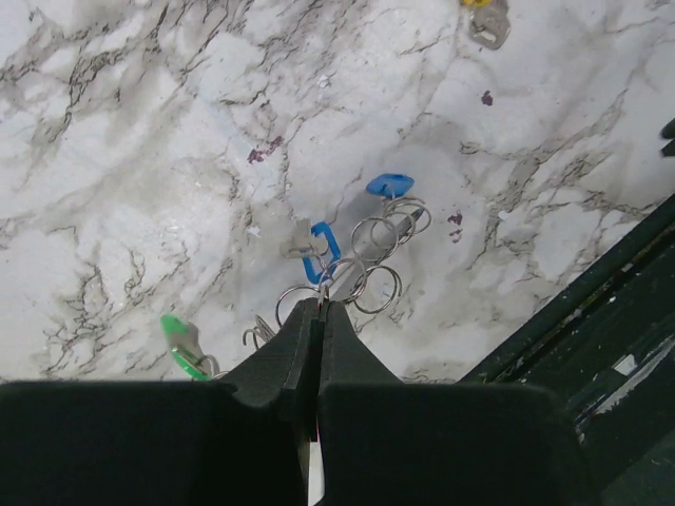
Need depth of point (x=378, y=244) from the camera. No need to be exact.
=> 11 inches
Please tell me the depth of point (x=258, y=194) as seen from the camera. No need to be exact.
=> 10 inches
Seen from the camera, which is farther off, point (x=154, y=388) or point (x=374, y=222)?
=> Point (x=374, y=222)
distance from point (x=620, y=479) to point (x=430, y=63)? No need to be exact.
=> 14 inches
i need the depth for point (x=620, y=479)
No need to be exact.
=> 13 inches
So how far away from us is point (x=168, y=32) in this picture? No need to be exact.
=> 9 inches
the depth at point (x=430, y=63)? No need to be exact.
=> 10 inches
